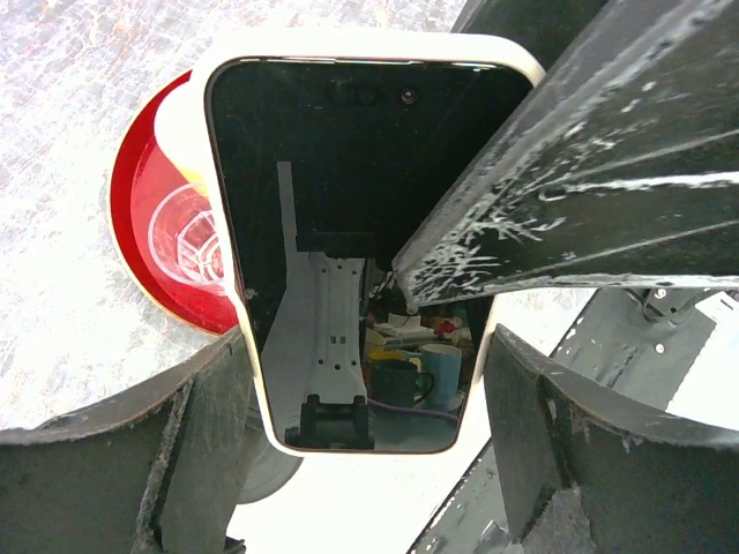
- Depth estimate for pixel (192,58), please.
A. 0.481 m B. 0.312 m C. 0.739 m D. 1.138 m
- A
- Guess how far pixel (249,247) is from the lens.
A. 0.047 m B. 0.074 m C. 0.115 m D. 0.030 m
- C
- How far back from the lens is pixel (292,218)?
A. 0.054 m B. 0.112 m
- B
